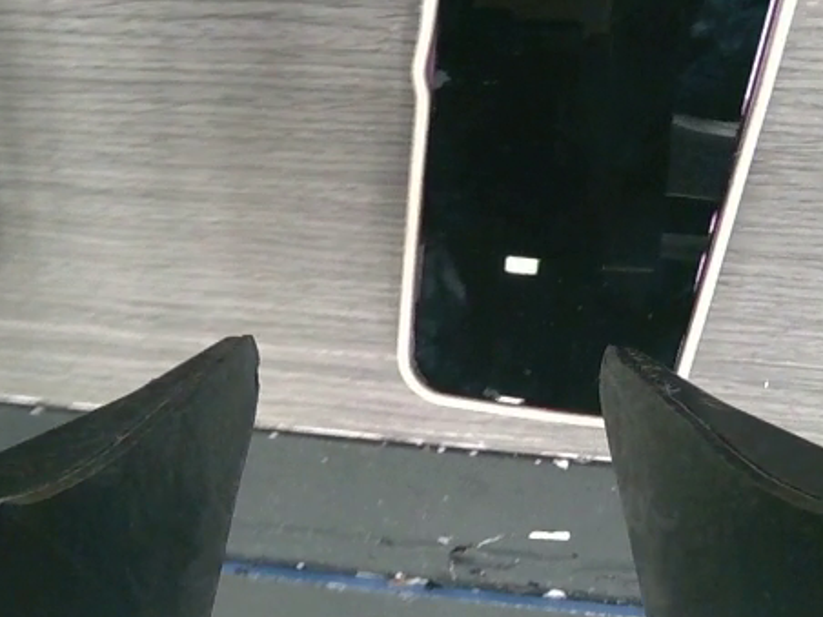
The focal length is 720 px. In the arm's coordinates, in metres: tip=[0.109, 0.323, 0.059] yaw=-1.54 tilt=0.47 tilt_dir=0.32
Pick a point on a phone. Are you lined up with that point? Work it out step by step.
Phone: pixel (609, 0)
Going straight down, the gripper lands at: (451, 289)
Error right in the image ≈ 0.032 m
Error up in the image ≈ 0.071 m
Image right, in the arm's axes = (cos(yaw), sin(yaw)) = (cos(-1.54), sin(-1.54)) = (0.031, -1.000)
Image up, in the arm's axes = (-sin(yaw), cos(yaw)) = (1.000, 0.031)
Move = error right · image right + error up · image up = 0.032 · (0.031, -1.000) + 0.071 · (1.000, 0.031) = (0.072, -0.030) m
Goal = tip + move = (0.109, 0.323) + (0.072, -0.030) = (0.181, 0.293) m
Length of the move = √(0.072² + (-0.030)²) = 0.078 m
Lined up (within 0.02 m)? 0.078 ≥ 0.02, so no
